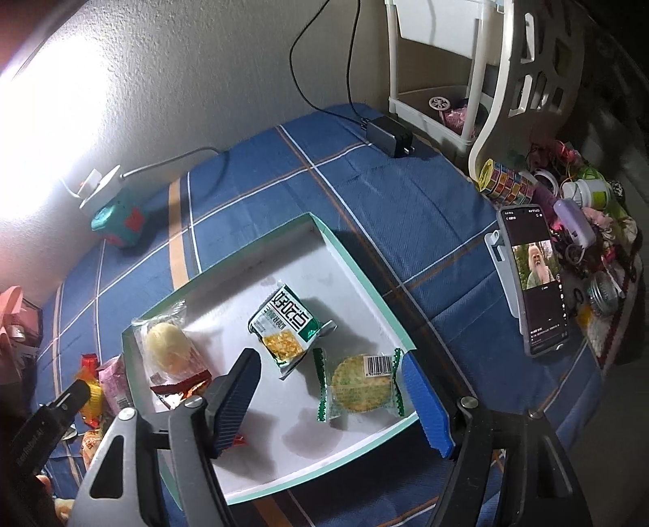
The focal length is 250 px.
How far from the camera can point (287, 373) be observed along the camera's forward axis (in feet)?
0.670

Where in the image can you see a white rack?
(446,61)

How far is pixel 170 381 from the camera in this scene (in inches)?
7.76

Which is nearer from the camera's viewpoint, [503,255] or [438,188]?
[503,255]

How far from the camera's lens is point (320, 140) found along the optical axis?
1.211ft

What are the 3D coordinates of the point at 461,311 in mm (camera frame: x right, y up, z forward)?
(136, -28, 229)

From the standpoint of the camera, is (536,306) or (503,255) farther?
(503,255)

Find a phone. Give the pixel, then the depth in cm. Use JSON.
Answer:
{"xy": [535, 279], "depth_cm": 19.2}

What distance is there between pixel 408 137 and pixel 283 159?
0.196 meters

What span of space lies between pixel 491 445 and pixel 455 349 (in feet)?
0.599

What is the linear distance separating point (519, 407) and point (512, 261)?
152 millimetres

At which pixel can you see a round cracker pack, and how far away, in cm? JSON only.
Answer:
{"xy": [359, 384], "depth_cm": 19.2}

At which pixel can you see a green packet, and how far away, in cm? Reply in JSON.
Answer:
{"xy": [290, 324], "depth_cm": 21.6}

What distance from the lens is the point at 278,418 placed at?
8.15 inches

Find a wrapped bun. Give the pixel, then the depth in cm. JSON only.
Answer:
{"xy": [166, 345], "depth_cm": 20.6}

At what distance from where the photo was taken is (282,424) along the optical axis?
0.670 feet

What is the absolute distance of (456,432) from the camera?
6.2 cm

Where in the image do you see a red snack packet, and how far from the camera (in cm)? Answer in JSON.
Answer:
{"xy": [182, 386], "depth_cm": 18.6}

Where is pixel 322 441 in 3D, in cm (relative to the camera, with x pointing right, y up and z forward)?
(-0.5, -14.2, 19.4)

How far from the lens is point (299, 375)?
0.222m

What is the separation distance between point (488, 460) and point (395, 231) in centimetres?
25.9

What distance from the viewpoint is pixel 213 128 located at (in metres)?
0.352

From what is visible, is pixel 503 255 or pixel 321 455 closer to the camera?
pixel 321 455
